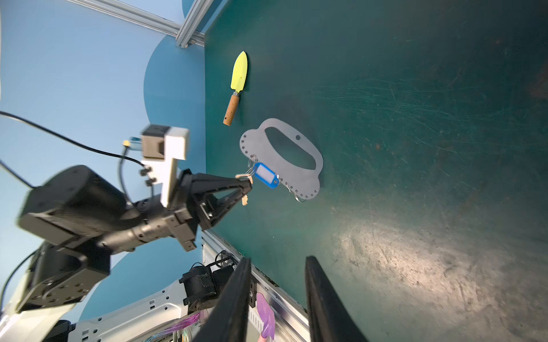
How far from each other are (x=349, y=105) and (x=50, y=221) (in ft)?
1.229

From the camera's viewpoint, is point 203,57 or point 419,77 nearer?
point 419,77

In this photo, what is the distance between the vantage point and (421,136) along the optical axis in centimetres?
21.9

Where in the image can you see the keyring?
(266, 174)

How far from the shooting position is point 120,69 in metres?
0.639

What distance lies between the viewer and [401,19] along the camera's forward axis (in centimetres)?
23.3

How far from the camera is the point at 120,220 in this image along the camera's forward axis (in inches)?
9.09

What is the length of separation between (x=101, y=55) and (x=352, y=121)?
0.783m

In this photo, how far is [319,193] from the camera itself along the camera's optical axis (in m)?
0.329

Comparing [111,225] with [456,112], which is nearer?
[456,112]

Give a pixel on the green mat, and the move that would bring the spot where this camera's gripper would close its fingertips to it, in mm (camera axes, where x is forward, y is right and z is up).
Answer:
(415, 118), offset (128, 162, 90)

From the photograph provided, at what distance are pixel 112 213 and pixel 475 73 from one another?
40.7 centimetres

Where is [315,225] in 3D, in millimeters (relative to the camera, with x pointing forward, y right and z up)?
(337, 70, -114)

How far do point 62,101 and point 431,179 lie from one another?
87.9cm

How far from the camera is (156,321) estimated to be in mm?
394

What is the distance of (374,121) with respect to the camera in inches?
10.16

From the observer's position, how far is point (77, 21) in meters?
0.575

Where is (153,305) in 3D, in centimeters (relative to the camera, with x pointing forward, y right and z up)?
(41.2, -26.3, -30.1)

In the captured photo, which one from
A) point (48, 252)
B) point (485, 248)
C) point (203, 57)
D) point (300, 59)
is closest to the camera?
point (485, 248)
